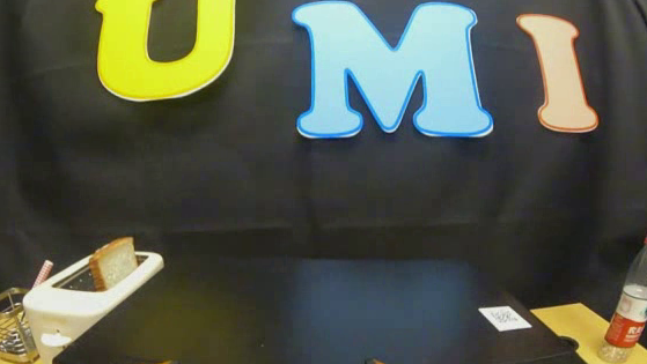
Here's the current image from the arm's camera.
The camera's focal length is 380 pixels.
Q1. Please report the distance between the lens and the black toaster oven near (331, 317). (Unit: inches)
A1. 9.9 inches

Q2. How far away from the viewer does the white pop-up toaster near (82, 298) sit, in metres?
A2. 0.312 metres

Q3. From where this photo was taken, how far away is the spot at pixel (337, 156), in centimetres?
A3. 66.6 centimetres

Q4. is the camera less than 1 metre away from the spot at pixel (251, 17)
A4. Yes

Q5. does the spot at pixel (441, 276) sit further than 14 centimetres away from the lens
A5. Yes

